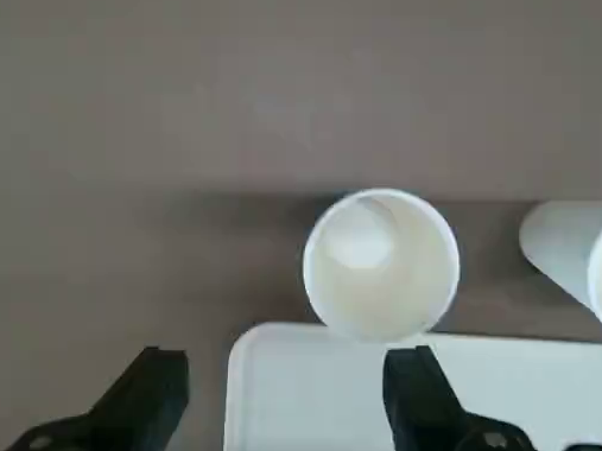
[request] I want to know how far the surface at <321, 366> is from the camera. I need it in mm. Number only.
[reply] 343
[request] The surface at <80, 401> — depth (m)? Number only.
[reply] 0.354
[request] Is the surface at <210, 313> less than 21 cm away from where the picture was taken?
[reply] No.
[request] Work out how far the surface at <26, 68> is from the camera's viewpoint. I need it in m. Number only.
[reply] 0.319
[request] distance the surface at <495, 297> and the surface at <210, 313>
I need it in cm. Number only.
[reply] 21.1
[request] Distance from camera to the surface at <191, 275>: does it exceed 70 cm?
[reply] No.
